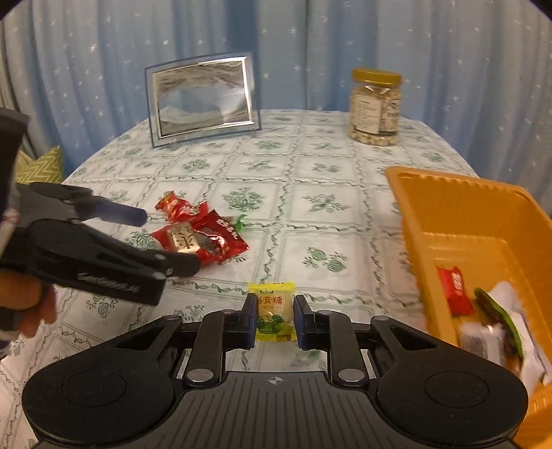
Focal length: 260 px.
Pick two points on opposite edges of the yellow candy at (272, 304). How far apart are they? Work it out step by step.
Actual size ~ 3.4 cm
Edge pixels: (271, 283), (274, 342)
Apparent size = sqrt((274 - 271)**2 + (342 - 283)**2) = 59 px
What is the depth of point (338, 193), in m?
0.310
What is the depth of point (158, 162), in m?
0.405
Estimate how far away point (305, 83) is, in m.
0.594
